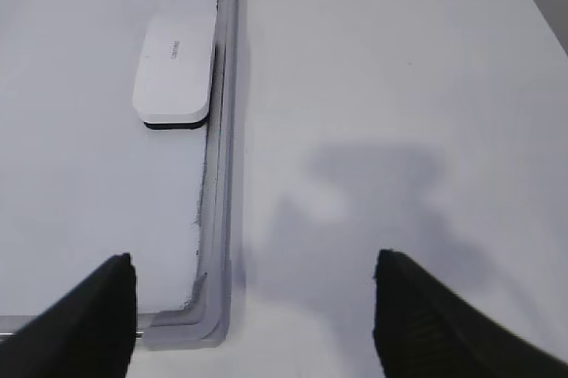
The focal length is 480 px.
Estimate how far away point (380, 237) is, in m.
0.343
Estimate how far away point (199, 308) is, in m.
0.301
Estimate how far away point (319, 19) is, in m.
0.489
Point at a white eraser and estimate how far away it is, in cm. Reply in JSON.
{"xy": [173, 78], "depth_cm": 39.7}
